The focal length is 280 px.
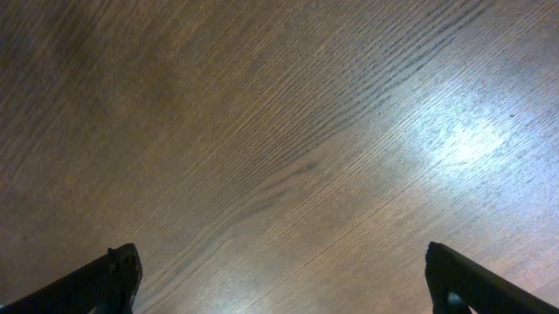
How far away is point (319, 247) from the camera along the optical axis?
0.266 metres

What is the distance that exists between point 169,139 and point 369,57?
0.163 metres

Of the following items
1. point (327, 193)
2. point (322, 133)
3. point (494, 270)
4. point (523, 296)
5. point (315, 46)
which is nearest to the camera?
point (523, 296)

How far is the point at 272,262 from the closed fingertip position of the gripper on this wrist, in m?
0.190

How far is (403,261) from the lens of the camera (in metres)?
0.275

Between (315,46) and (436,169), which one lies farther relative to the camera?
(436,169)

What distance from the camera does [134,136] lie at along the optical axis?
221 millimetres

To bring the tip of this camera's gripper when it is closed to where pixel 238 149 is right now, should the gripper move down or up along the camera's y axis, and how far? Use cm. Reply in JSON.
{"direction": "up", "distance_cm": 4.0}

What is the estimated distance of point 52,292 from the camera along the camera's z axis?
6.6 centimetres

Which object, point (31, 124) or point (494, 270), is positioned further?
point (494, 270)

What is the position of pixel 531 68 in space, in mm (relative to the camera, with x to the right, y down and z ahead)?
(187, -64, 206)

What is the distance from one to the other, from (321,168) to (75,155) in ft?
0.657

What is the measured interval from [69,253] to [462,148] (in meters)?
0.363

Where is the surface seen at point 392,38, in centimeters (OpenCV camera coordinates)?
(8.1, -8.2, 19.7)

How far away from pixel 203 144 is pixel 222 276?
0.139 m

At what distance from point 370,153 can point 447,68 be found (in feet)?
0.270

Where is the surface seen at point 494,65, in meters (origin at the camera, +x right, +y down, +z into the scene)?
(0.159, -0.066, 0.205)

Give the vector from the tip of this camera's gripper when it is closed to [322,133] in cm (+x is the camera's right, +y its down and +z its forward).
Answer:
(3.6, -5.2, 12.8)

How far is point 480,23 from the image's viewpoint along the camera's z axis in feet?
0.637

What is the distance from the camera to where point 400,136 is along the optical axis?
0.738 ft

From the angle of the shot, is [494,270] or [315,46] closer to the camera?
[315,46]

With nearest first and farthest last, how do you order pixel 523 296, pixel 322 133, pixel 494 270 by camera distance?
pixel 523 296
pixel 322 133
pixel 494 270

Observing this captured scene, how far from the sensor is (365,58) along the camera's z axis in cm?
20.2

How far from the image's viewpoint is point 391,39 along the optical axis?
0.647 ft

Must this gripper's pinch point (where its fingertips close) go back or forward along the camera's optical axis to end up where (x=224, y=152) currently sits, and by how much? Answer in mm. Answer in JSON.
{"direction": "forward", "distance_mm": 133}

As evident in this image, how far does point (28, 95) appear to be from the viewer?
20.8 cm

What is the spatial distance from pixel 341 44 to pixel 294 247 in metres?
0.180
